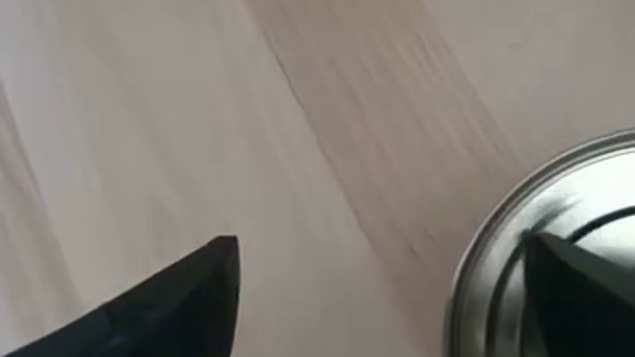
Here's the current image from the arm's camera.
which of the point at (x=102, y=162) and the point at (x=370, y=240) does the camera see from farther away
Tell me briefly. Looks like the point at (x=102, y=162).
For this image, is the point at (x=401, y=51) less than 10 centimetres away from the camera? (Y/N) N
I'm wondering how far the point at (x=184, y=286) is from the point at (x=370, y=240). Round it. Tell me briefly. Roughly 8 centimetres.
Distance of the point at (x=184, y=286) from the lens? Round it. Tell me briefly. 8 centimetres.
Which has the larger depth value, the point at (x=615, y=96) or the point at (x=308, y=90)? Tell me briefly. Looks like the point at (x=308, y=90).
Has the point at (x=224, y=187) got more than 6.9 centimetres of space between it and the camera? (Y/N) Y
